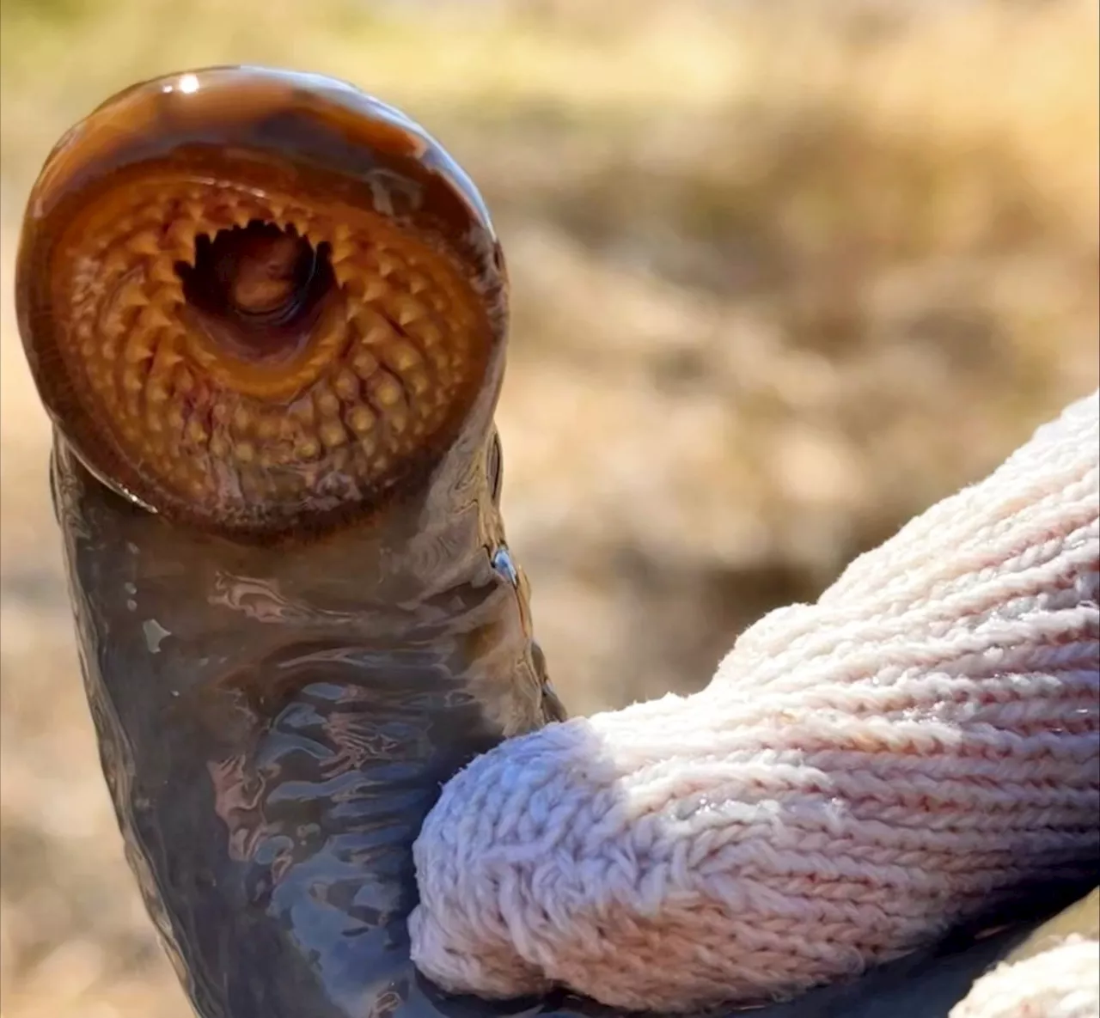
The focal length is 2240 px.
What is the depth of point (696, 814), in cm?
19.6
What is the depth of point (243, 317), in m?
0.192
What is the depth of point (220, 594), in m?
0.203
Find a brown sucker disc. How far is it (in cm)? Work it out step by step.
Pixel: (258, 299)
Edge pixels: (27, 220), (485, 375)
Apparent size = sqrt((485 - 27)^2 + (375 - 220)^2) = 484 px
Actual size: about 4.1 cm
Distance = focal length * actual size / apparent size = 2240 * 4.1 / 484 = 19.0 cm
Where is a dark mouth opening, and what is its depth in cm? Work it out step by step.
Pixel: (258, 288)
Edge pixels: (180, 278), (333, 293)
Apparent size = sqrt((333 - 180)^2 + (293 - 278)^2) = 154 px
Actual size: about 1.3 cm
Distance = focal length * actual size / apparent size = 2240 * 1.3 / 154 = 18.9 cm
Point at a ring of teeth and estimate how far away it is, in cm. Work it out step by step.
Pixel: (259, 405)
Edge pixels: (64, 326), (473, 382)
Apparent size = sqrt((473 - 64)^2 + (382 - 326)^2) = 413 px
Actual size: about 3.5 cm
Distance = focal length * actual size / apparent size = 2240 * 3.5 / 413 = 19.0 cm
